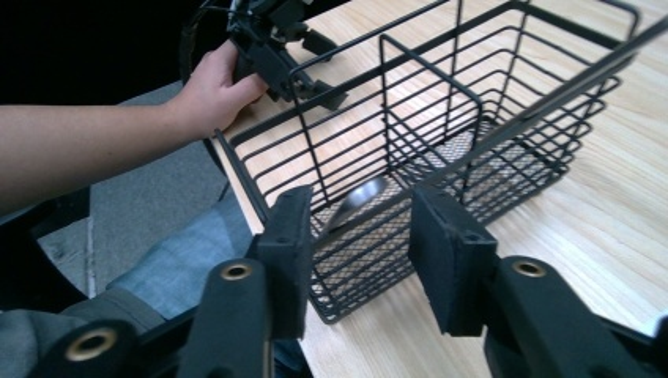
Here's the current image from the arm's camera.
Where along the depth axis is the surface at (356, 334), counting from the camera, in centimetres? 23.5 centimetres.
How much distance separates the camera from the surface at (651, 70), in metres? 0.327 metres.
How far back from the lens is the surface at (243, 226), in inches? 14.7 inches.
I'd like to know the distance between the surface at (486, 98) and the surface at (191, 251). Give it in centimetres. 34.3 centimetres.
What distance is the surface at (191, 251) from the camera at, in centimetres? 36.3 centimetres.
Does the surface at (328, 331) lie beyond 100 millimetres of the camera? Yes.
